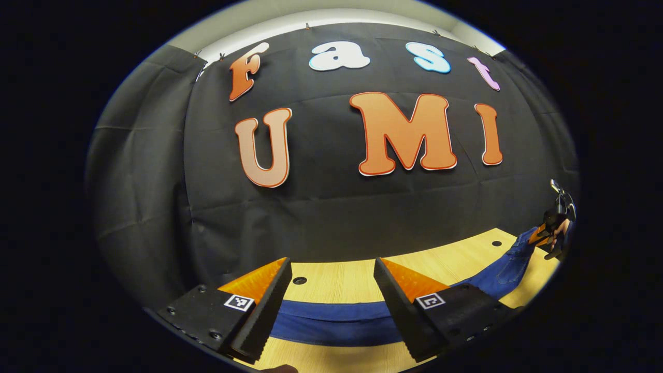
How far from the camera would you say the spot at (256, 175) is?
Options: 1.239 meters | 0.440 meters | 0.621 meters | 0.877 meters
0.621 meters

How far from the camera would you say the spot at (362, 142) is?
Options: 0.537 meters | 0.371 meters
0.537 meters

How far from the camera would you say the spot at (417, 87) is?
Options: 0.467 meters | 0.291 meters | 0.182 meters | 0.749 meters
0.467 meters

